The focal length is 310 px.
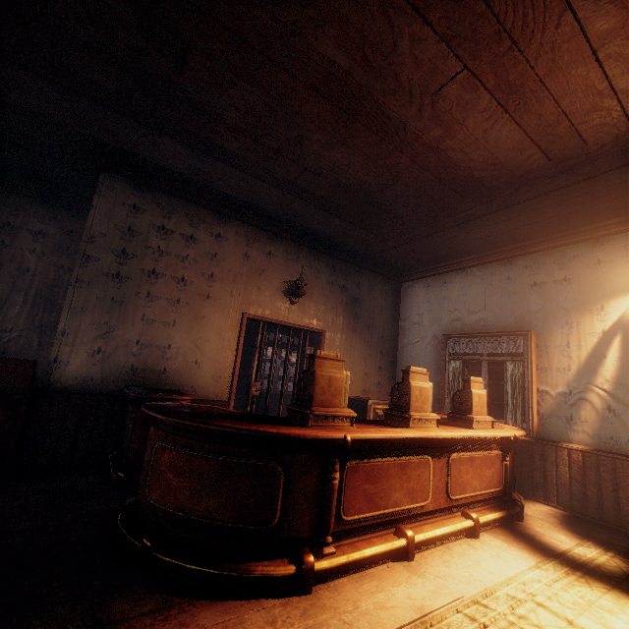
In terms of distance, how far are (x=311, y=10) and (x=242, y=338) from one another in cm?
391

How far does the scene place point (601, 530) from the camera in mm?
3674

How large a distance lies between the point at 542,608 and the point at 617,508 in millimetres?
2765

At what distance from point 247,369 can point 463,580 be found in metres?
5.44

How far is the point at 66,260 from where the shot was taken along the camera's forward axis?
5453 millimetres

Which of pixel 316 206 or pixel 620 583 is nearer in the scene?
pixel 620 583

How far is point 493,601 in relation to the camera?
2.12m

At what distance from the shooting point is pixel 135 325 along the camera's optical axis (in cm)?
422

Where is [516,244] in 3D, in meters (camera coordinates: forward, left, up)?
(5.34, -3.43, 1.19)

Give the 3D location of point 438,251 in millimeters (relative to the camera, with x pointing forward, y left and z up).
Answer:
(5941, -2349, 1198)

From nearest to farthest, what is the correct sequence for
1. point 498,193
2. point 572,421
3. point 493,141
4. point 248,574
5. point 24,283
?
point 248,574 → point 493,141 → point 498,193 → point 572,421 → point 24,283

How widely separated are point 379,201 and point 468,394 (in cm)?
287

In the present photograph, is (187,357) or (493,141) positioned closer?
(493,141)

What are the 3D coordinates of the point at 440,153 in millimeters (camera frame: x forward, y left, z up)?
(3506, -1408, 1791)

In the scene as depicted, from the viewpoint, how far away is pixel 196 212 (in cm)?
483

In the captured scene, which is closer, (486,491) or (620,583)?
(620,583)

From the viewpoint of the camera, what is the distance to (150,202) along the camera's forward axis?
4484 mm

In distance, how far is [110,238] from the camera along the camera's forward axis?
13.6ft

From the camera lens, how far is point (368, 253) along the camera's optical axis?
640 cm

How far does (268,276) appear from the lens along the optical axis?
214 inches

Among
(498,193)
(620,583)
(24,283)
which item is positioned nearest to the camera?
(620,583)

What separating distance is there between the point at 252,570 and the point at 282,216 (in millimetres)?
4672

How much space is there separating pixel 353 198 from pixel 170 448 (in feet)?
12.6
